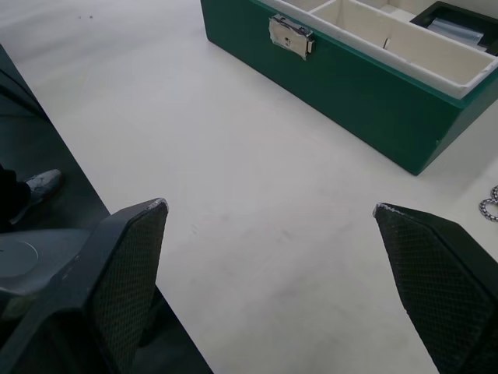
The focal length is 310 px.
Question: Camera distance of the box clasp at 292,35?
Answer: ~0.203 m

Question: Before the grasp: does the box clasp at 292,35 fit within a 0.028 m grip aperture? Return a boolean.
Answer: True

